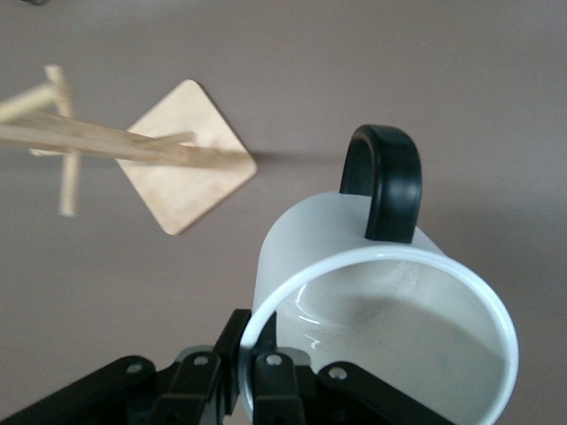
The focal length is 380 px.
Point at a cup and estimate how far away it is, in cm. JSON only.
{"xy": [368, 295], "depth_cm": 19.4}
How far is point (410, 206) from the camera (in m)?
0.117
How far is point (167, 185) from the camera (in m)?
0.530
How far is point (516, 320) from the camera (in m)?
0.459
